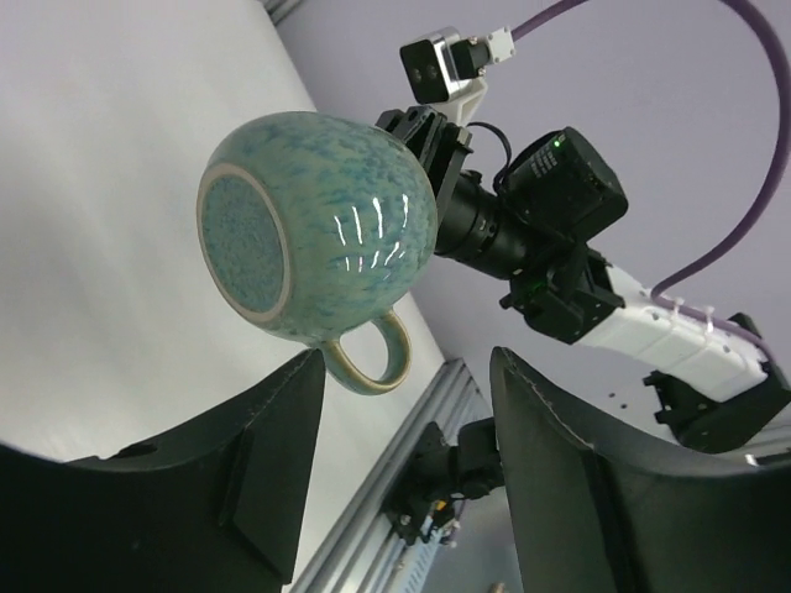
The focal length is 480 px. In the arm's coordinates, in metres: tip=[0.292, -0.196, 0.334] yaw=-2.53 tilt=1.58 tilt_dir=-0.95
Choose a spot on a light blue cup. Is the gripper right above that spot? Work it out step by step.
Light blue cup: at (317, 210)
Spot straight below the gripper: (7, 530)
Error right in the picture ≈ -0.026 m (measured in the arm's xy plane; from this camera angle, the point appears right of the landing spot)
Error up in the picture ≈ 0.064 m
Picture right, in the arm's axes = (cos(yaw), sin(yaw)) = (cos(-2.53), sin(-2.53)) = (-0.819, -0.574)
Picture up, in the arm's axes = (-sin(yaw), cos(yaw)) = (0.574, -0.819)
Move = error right × picture right + error up × picture up = -0.026 × (-0.819, -0.574) + 0.064 × (0.574, -0.819) = (0.058, -0.037) m
Goal = tip + move = (0.292, -0.196) + (0.058, -0.037) = (0.350, -0.233) m
Distance to move = √(0.058² + (-0.037)²) = 0.069 m
Lined up (within 0.02 m)? 0.069 ≥ 0.02, so no
